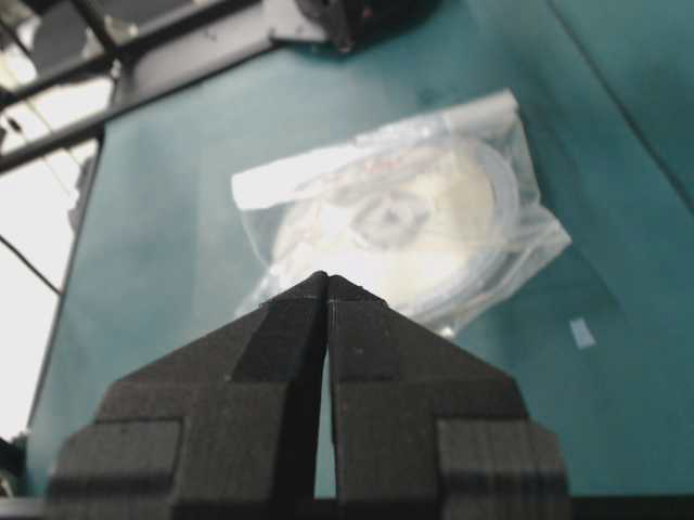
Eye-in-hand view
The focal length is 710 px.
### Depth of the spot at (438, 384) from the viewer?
3.4 inches

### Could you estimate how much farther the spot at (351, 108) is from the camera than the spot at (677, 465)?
10.5 inches

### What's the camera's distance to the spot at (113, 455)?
3.2 inches

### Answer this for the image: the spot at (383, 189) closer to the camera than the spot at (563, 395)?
No

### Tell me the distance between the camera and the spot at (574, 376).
14.2 inches

